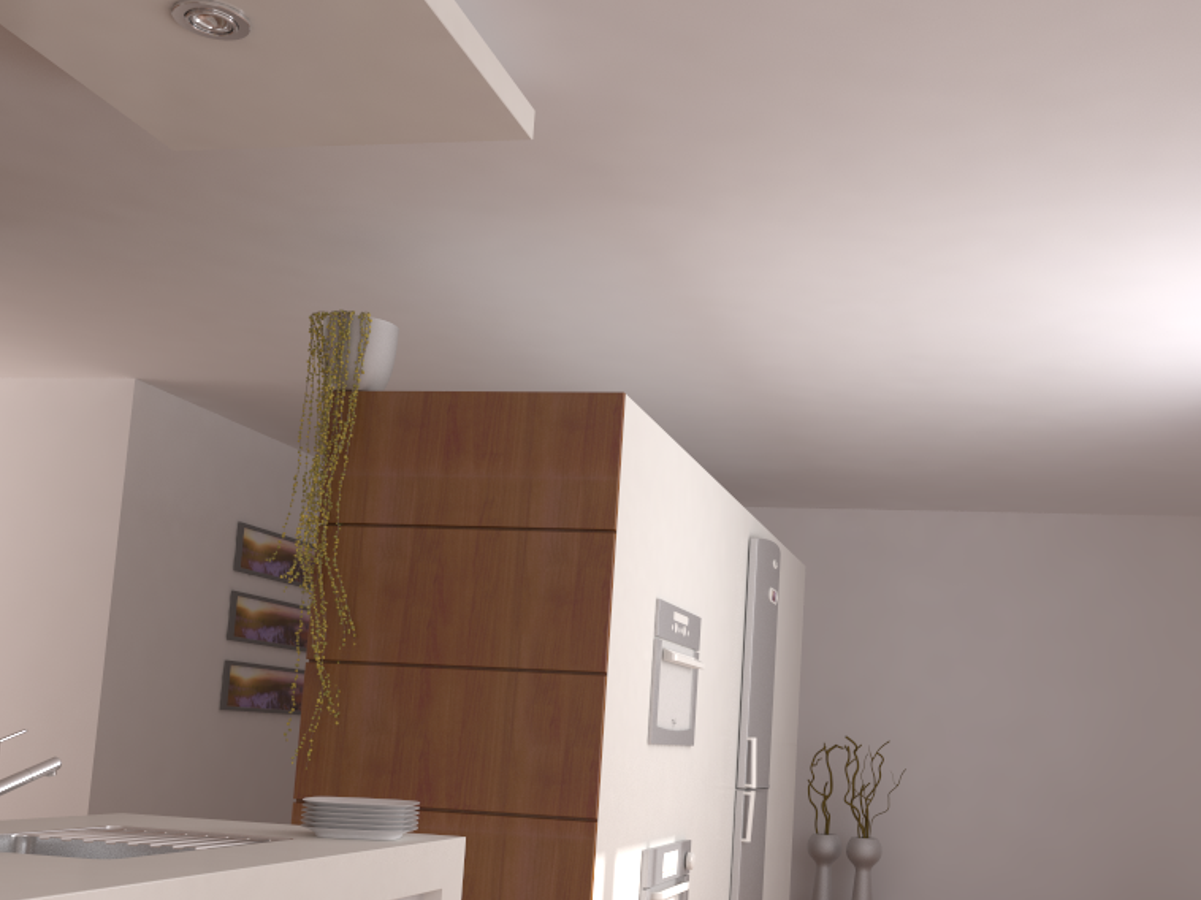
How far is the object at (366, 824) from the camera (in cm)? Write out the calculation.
Edges: (300, 820), (418, 820)
Physical span ≈ 24.0 cm
Apparent span = 418 − 300 = 118 px
Focal length ≈ 1410 px
Depth = focal length × physical span / apparent span = 1410 × 24.0 / 118 = 286.8 cm
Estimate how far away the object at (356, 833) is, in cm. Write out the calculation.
Edges: (311, 829), (413, 831)
Physical span ≈ 20.7 cm
Apparent span = √((413 − 311)² + (831 − 829)²) = 102 px
Depth = focal length × physical span / apparent span = 1410 × 20.7 / 102 = 286.1 cm
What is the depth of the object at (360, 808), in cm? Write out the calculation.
Edges: (302, 807), (418, 810)
Physical span ≈ 23.7 cm
Apparent span = √((418 − 302)² + (810 − 807)²) = 116 px
Depth = focal length × physical span / apparent span = 1410 × 23.7 / 116 = 288.1 cm
